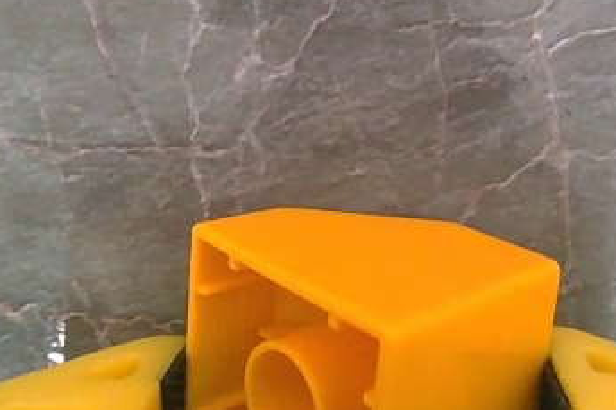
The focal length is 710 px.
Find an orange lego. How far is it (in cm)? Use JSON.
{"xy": [333, 341], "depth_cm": 7.4}
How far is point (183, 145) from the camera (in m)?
0.09
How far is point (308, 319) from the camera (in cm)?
8.0
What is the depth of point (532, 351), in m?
0.08
